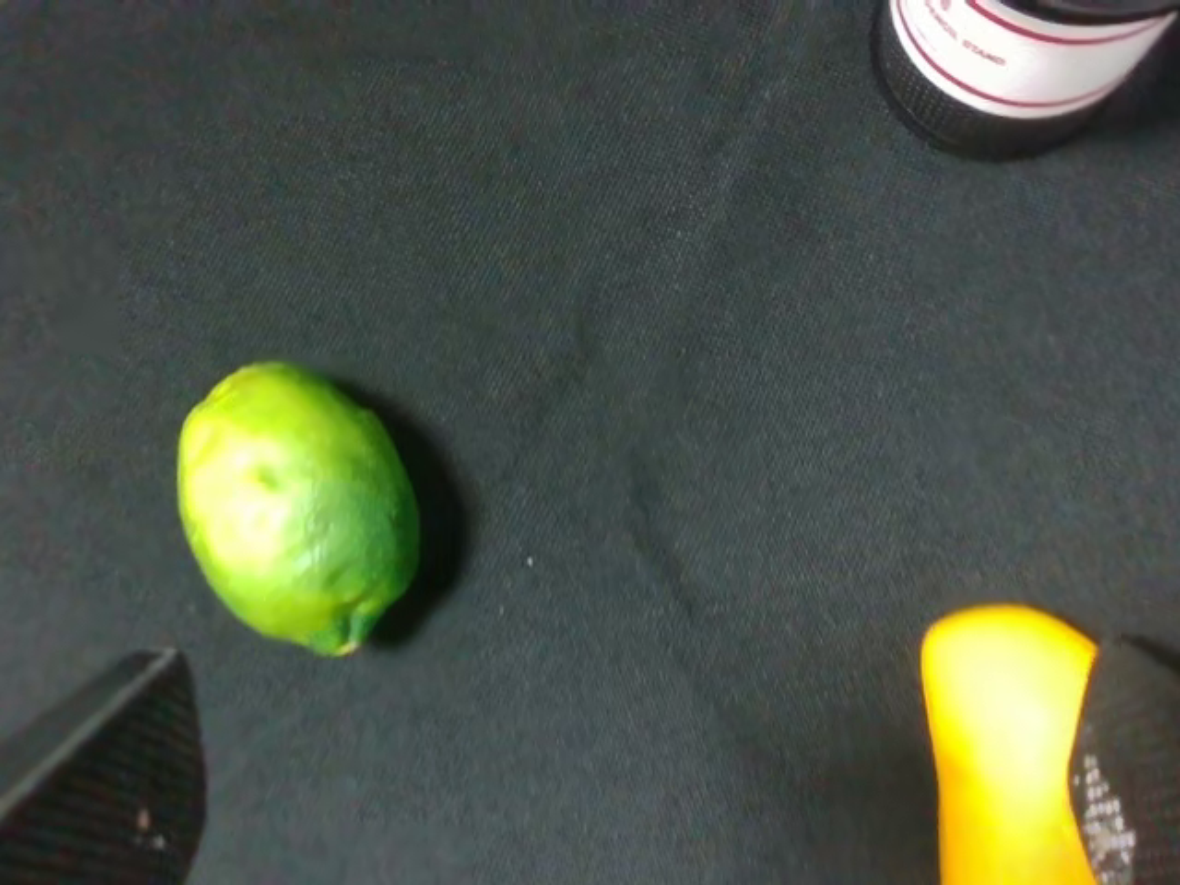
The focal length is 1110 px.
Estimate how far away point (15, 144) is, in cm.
38.1
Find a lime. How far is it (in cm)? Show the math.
Pixel: (294, 507)
Endpoints: (188, 417), (400, 594)
Apparent size = √((400 - 188)² + (594 - 417)²) = 276 px
True size ≈ 7.7 cm
Distance from the camera = focal length · true size / apparent size = 1110 · 7.7 / 276 = 31.0 cm
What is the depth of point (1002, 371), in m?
0.35
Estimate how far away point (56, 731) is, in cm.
10.1
